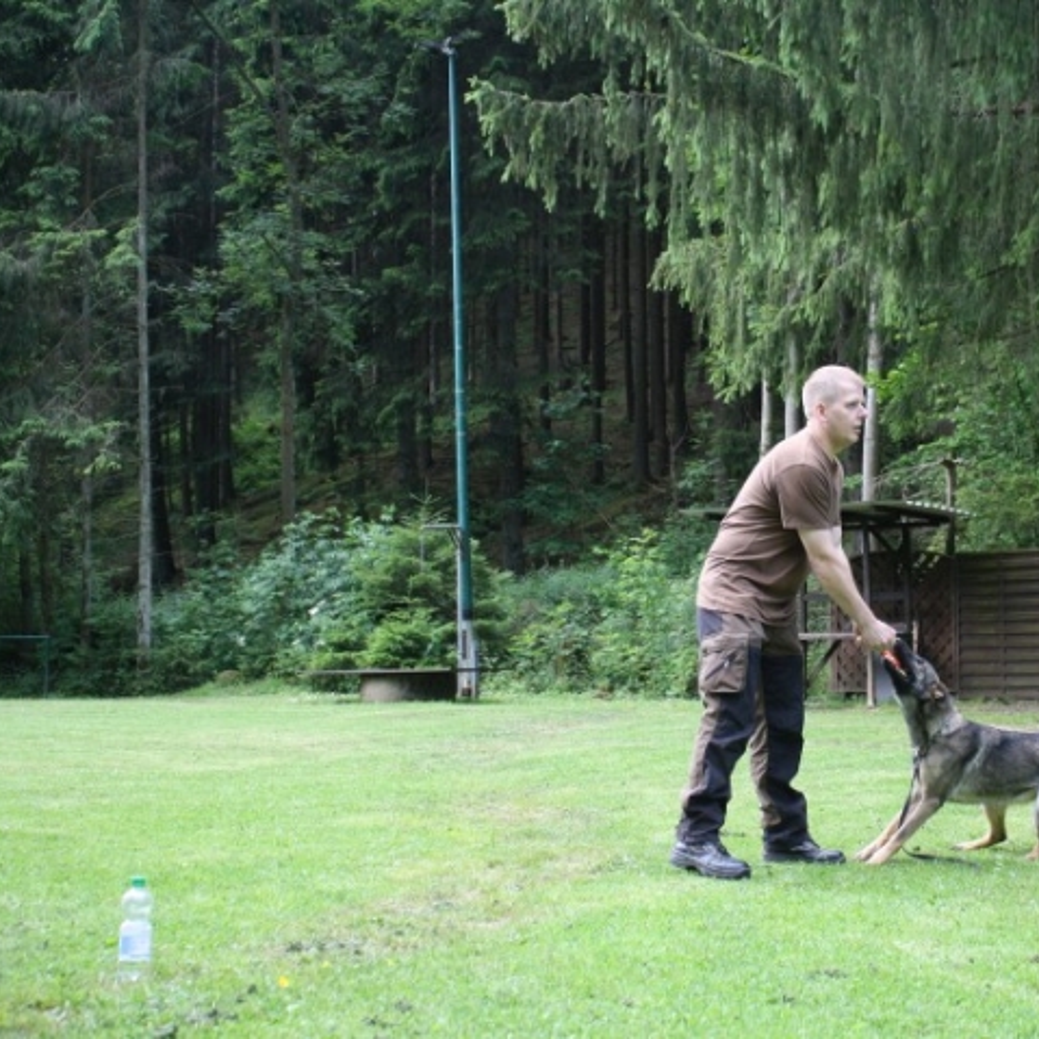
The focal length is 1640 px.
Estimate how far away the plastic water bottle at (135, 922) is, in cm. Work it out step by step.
Endpoints: (136, 876), (134, 980)
Real size ≈ 31.8 cm
Apparent size = √((136 - 134)² + (980 - 876)²) = 104 px
Distance = focal length × real size / apparent size = 1640 × 31.8 / 104 = 501.5 cm
